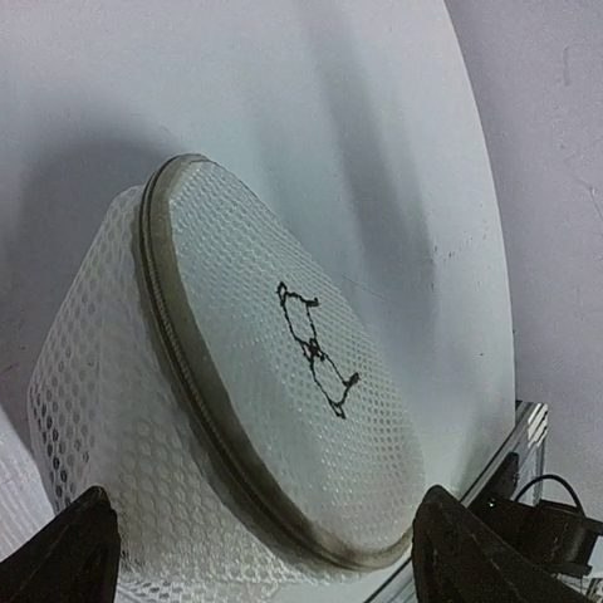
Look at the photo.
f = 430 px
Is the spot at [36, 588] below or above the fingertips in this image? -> Below.
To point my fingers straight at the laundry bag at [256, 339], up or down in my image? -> Up.
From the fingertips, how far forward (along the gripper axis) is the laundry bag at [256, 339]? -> 34mm.
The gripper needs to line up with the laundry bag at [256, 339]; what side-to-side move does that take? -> Left: 3mm.
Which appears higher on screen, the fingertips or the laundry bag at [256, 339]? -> The laundry bag at [256, 339].
